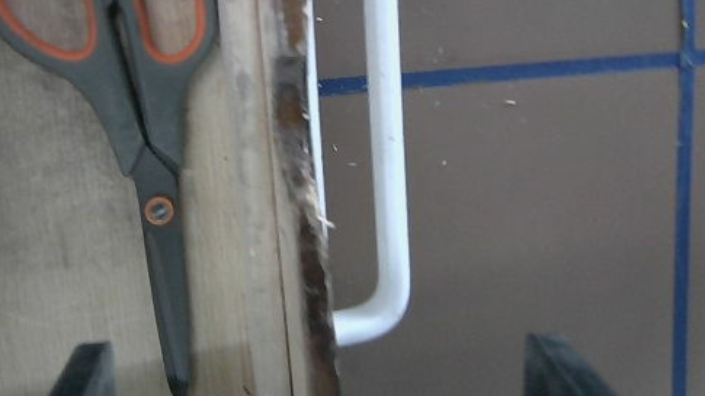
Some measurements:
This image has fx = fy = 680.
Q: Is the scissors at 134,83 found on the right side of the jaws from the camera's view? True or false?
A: false
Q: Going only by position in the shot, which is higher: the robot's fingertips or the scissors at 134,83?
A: the scissors at 134,83
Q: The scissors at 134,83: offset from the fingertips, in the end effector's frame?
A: left: 0.059 metres, then up: 0.059 metres, then forward: 0.086 metres
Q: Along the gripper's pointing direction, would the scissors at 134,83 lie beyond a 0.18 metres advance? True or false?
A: false
